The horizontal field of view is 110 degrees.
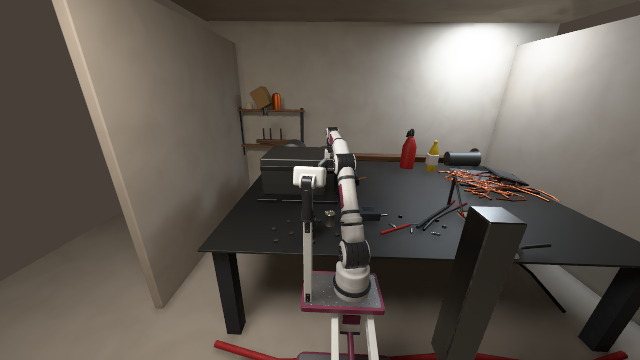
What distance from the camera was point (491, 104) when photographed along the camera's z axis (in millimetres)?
3154

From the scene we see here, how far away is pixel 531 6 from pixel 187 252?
4.141 metres

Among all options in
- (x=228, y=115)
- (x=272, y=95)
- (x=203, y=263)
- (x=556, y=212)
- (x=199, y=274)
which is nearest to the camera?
(x=556, y=212)

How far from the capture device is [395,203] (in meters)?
1.874

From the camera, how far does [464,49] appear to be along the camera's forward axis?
2.931 m

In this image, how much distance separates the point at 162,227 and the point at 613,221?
11.940 feet

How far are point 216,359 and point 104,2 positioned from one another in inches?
86.87

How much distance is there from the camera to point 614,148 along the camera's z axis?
1884 millimetres

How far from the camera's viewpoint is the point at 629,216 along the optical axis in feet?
5.838

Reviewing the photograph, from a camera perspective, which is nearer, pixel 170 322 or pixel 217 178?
pixel 170 322

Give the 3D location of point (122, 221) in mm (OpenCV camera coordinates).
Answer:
(-2576, 541, 2966)

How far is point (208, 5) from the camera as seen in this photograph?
2407 millimetres

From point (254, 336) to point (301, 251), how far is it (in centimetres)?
83.7

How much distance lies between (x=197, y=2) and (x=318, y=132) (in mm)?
1965

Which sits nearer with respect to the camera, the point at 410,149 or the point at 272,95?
the point at 410,149

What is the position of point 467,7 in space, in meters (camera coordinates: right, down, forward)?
(1.527, -1.786, 2.354)

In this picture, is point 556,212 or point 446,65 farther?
point 446,65

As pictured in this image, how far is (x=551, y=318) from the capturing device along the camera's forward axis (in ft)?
5.773

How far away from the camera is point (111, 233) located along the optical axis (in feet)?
8.910

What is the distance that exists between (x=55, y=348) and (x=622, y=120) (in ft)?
14.767

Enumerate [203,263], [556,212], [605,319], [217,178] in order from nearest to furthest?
[605,319] < [556,212] < [203,263] < [217,178]

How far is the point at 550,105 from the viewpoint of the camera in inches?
95.94

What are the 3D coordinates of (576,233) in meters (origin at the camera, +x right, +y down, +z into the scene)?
(1.694, 0.353, 1.501)
